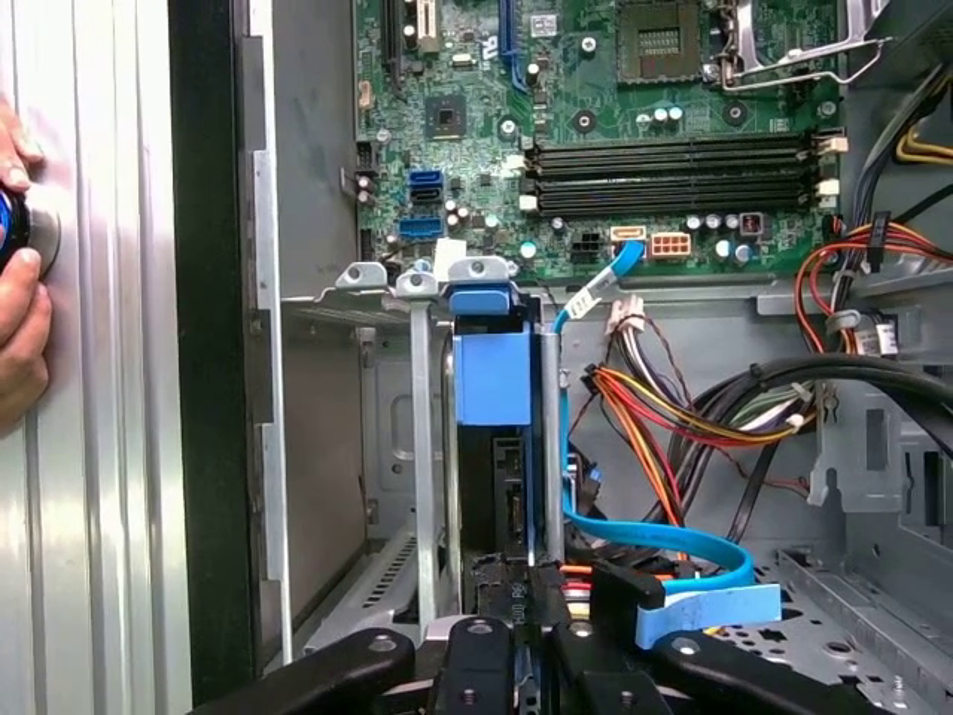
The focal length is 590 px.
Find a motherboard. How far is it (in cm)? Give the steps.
Position in the image: (544, 133)
Opposite edges: (358, 142), (845, 142)
Size in pixels = 845 - 358 = 487 px
Actual size ≈ 23.8 cm
Distance from the camera = focal length * actual size / size in pixels = 590 * 23.8 / 487 = 28.8 cm
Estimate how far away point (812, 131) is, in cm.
28.0
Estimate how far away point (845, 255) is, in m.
0.284
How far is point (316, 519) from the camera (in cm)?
24.6
